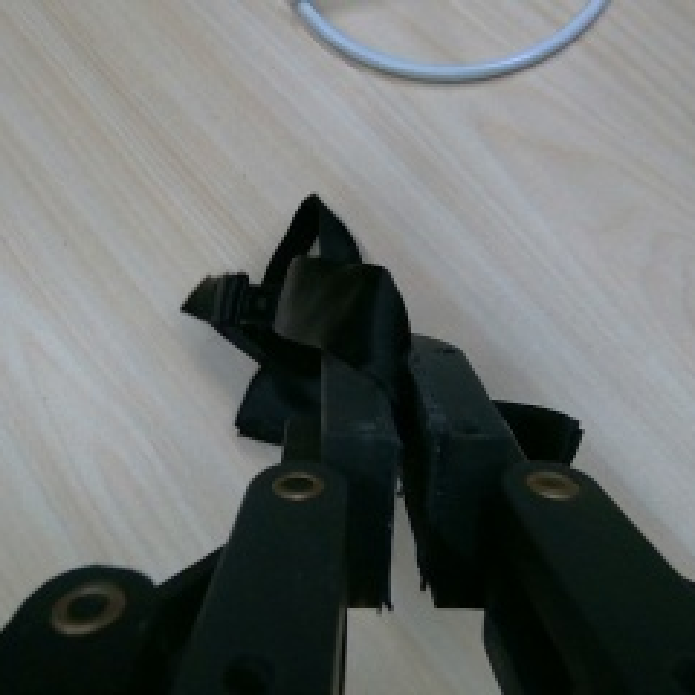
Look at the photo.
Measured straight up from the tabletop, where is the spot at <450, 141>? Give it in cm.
approx. 0.0cm
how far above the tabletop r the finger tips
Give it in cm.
approx. 9.4cm
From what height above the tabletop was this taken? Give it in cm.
approx. 20.4cm
